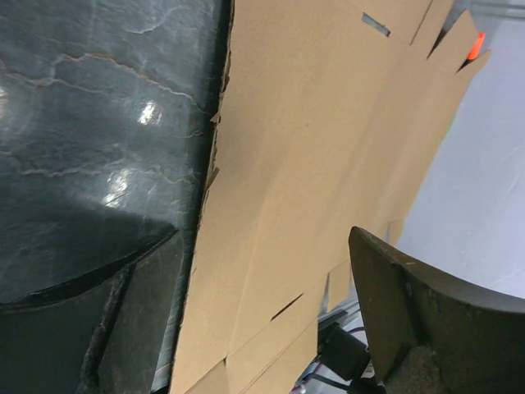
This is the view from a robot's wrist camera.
[INFO] the bare cardboard seen at (343,94) lateral position vs fingertips (cm): 5.3 right
[INFO] jaw tips to the bare cardboard seen at (343,94) forward along the gripper's pointing direction (cm): 11.2
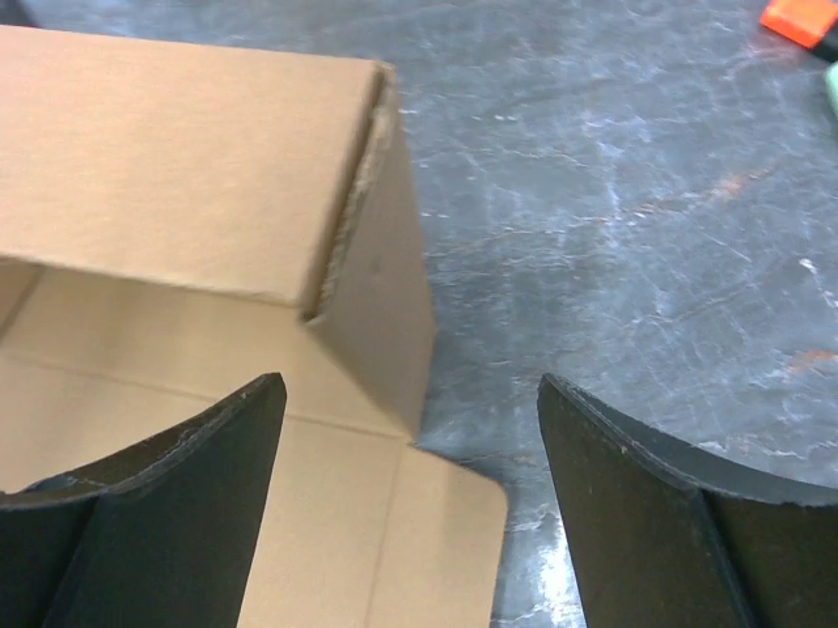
[INFO] the corrugated brown paper box seen at (211,228) lateral position vs fingertips (cm): 4.1 left
[INFO] jaw tips to the orange marker seen at (807,22) forward along the gripper's pointing direction (cm): 22.6
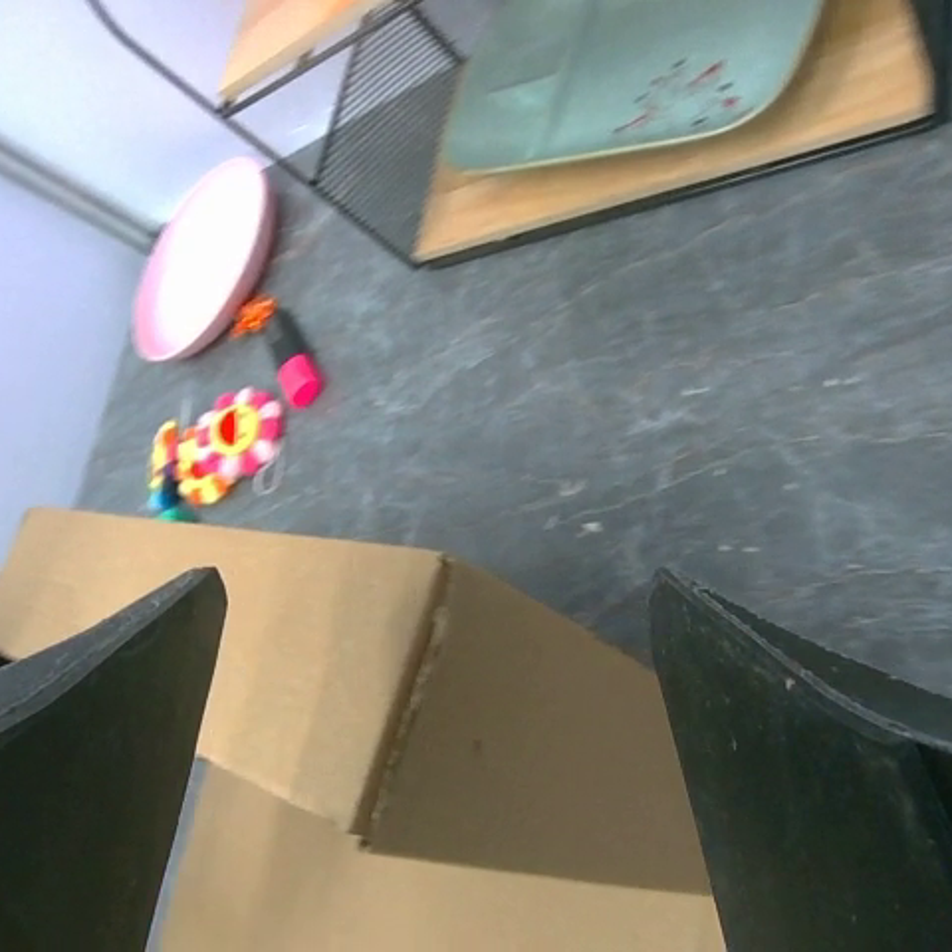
[INFO] the corrugated brown paper box seen at (441,774) lateral position vs fingertips (cm): 0.1 right
